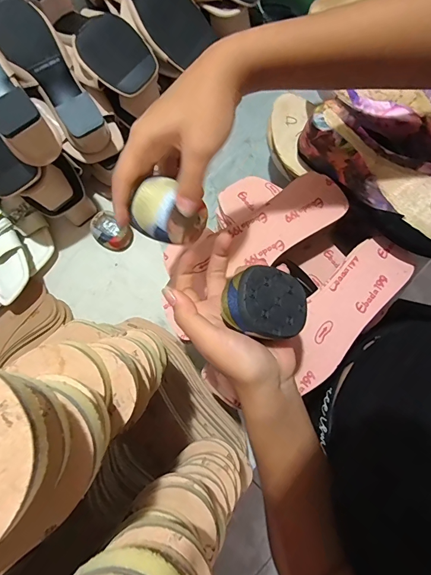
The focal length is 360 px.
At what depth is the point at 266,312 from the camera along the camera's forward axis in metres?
0.252

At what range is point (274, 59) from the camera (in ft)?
0.754

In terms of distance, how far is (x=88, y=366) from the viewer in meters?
0.183

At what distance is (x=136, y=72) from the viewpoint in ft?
1.489

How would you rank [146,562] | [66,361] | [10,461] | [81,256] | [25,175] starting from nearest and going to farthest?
1. [10,461]
2. [146,562]
3. [66,361]
4. [25,175]
5. [81,256]

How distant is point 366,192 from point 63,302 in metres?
0.465

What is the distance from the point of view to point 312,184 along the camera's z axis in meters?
0.410

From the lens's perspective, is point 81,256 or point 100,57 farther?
point 81,256

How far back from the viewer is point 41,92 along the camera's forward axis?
481 mm

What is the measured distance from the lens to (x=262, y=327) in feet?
0.817

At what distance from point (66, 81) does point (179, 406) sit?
44.8 centimetres

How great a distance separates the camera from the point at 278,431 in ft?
0.880

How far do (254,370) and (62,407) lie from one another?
0.140m

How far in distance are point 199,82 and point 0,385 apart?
21.0cm

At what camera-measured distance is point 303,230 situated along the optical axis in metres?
0.391

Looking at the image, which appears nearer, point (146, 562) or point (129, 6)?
point (146, 562)

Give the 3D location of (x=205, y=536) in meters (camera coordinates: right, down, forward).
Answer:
(-0.005, 0.137, 0.207)

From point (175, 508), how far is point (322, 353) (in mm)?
216

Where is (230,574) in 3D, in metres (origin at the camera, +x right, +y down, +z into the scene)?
(0.051, 0.962, 1.266)

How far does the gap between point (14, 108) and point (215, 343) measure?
33.4 cm

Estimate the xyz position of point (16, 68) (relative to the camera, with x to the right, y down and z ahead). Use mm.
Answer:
(-253, -280, 455)

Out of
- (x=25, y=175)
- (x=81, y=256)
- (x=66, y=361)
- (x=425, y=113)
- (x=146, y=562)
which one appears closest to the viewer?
(x=146, y=562)

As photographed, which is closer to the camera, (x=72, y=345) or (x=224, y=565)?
(x=72, y=345)
